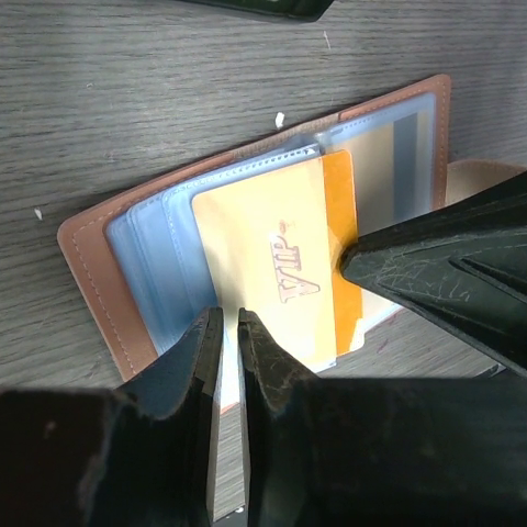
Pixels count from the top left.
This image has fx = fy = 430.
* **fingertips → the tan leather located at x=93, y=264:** 5 centimeters
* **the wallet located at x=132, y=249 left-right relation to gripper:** Left
